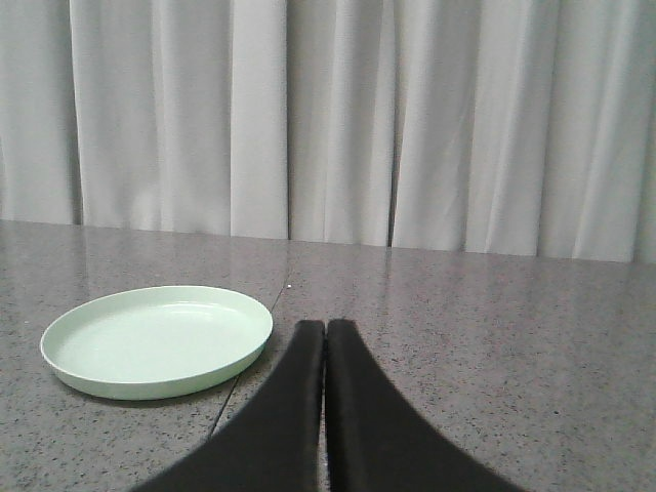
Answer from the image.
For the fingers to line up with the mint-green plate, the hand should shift 14.8 centimeters to the left.
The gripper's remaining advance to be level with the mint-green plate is 28.3 centimeters.
